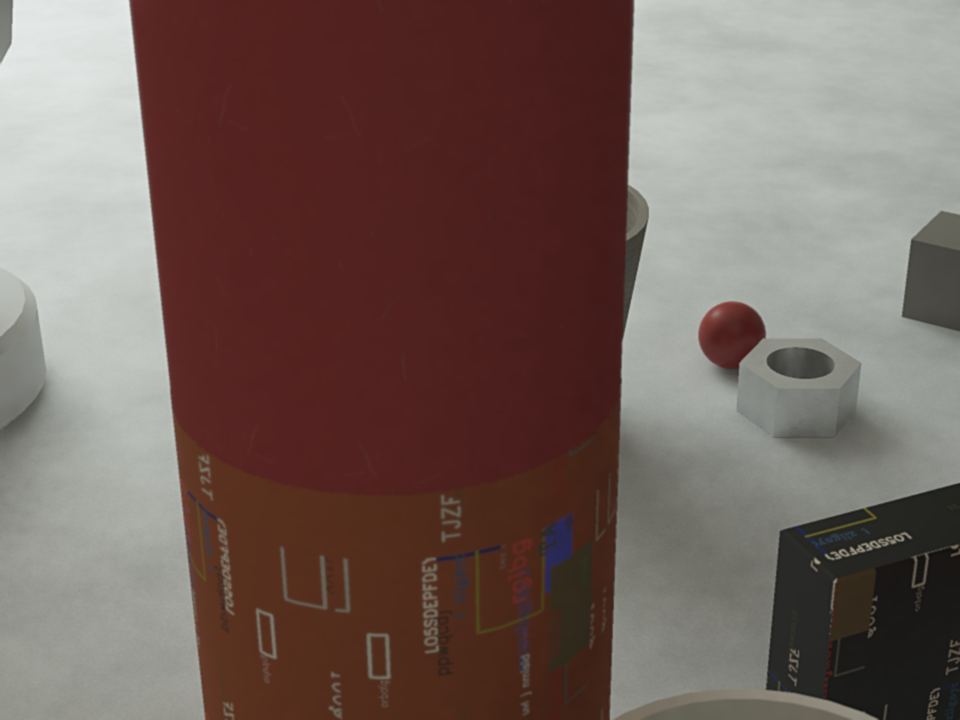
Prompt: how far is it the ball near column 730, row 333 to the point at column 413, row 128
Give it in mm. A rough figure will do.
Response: 396 millimeters

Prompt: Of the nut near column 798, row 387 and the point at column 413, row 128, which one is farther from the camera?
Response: The nut near column 798, row 387

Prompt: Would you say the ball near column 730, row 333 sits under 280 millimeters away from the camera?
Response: No

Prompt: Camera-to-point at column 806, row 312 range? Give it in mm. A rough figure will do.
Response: 704 millimeters

